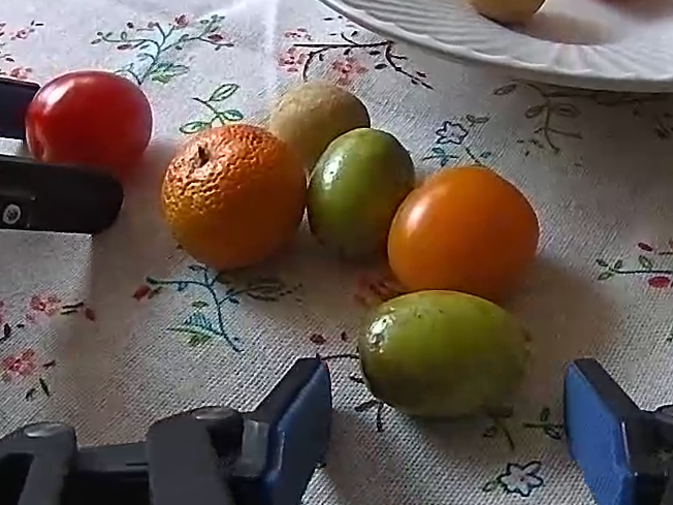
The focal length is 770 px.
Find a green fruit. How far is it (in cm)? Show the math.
Pixel: (438, 351)
Endpoints: (359, 354), (529, 354)
Size in the image = 529 − 359 = 170 px
Real size ≈ 3.4 cm
Distance = focal length × real size / size in the image = 770 × 3.4 / 170 = 15.4 cm
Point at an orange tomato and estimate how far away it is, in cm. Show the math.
Pixel: (466, 230)
Endpoints: (392, 223), (538, 239)
Size in the image = √((538 − 392)² + (239 − 223)²) = 147 px
Real size ≈ 3.3 cm
Distance = focal length × real size / size in the image = 770 × 3.3 / 147 = 17.3 cm
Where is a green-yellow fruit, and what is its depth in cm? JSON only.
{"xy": [311, 114], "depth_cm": 20.2}
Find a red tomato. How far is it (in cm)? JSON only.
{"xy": [93, 119], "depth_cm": 19.3}
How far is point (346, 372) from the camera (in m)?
0.17
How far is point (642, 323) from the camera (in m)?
0.18
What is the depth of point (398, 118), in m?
0.23
